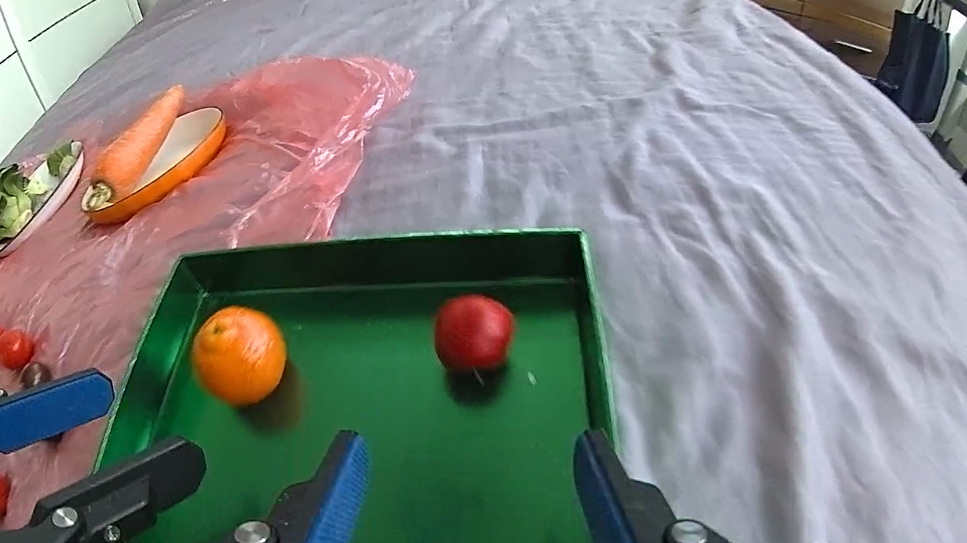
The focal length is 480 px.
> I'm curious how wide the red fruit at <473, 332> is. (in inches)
1.3 inches
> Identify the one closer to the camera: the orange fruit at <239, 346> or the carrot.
the orange fruit
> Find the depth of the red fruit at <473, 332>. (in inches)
7.5 inches
